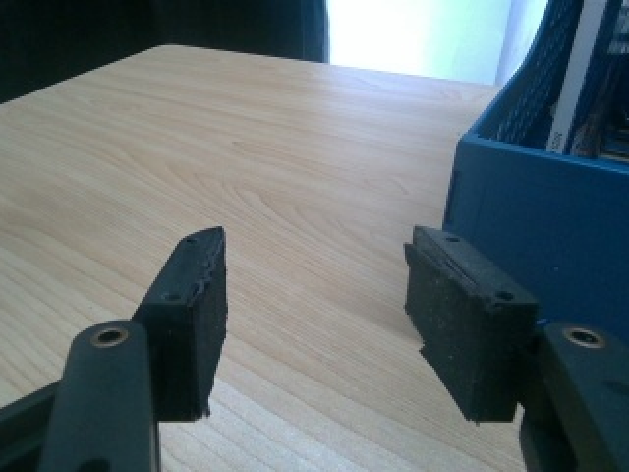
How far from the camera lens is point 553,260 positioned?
165 mm

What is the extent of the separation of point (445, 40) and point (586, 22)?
1698 millimetres

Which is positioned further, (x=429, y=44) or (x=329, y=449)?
(x=429, y=44)

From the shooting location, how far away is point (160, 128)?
15.37 inches

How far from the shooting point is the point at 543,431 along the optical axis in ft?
0.22

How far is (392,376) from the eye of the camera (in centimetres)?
18.4

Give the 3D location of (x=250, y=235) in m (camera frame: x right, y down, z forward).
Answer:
(-0.040, -0.001, 0.262)

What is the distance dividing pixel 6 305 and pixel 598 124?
1.173 feet

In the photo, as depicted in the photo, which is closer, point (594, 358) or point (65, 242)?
point (594, 358)

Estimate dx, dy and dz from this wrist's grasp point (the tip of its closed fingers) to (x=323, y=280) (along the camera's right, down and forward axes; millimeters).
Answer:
(4, 17, 117)

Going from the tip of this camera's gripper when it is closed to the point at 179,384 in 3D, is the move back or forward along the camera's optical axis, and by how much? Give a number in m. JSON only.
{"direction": "back", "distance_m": 0.041}

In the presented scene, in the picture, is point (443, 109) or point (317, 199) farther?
point (443, 109)

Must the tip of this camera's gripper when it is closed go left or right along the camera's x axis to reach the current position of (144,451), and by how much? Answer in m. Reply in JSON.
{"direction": "left", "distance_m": 0.019}

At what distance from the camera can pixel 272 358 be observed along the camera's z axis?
0.628 feet

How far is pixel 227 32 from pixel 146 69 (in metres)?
1.08

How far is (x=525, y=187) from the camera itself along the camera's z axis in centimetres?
15.5

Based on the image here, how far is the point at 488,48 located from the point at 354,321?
1705 millimetres

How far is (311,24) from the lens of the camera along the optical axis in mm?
1798

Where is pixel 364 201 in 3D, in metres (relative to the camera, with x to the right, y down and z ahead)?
(0.032, -0.023, 0.284)

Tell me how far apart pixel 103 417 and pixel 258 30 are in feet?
5.28

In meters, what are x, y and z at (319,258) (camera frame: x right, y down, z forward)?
(0.002, 0.013, 0.243)

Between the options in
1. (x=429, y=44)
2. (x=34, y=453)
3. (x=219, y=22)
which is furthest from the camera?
(x=429, y=44)

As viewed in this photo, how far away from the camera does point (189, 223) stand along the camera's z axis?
27.4cm

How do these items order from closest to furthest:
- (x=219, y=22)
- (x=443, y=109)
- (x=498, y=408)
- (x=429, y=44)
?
(x=498, y=408) < (x=443, y=109) < (x=219, y=22) < (x=429, y=44)

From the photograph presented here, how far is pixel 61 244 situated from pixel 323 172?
18.4 centimetres

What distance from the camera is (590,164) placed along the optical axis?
0.14 m

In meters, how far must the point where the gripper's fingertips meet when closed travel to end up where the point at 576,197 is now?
0.10
